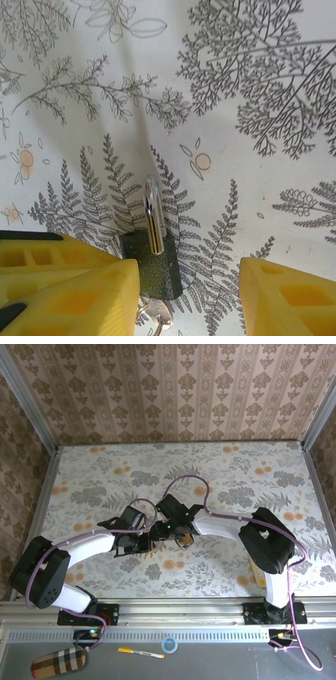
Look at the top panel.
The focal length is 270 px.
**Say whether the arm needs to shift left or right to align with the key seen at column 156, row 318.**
left

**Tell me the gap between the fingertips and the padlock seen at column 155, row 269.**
42mm

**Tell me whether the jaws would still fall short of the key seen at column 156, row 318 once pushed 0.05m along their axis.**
no

